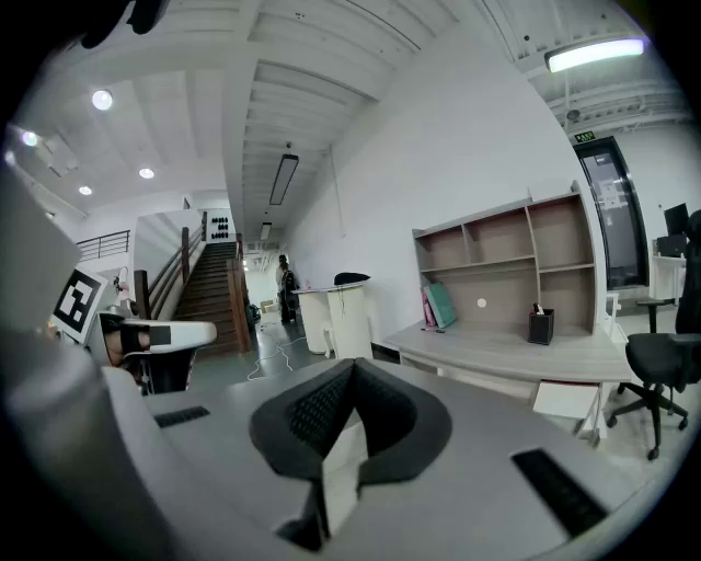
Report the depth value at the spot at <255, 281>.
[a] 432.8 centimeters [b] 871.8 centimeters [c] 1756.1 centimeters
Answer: a
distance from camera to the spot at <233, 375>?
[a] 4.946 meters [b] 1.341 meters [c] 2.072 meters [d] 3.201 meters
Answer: b
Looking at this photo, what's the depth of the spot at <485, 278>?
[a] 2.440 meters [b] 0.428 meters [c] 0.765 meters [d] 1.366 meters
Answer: c
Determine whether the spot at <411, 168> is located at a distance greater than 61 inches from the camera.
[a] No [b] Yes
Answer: a
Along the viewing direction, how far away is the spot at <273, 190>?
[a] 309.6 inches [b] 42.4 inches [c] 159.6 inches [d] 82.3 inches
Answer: d
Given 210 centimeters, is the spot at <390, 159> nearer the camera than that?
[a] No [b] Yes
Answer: b
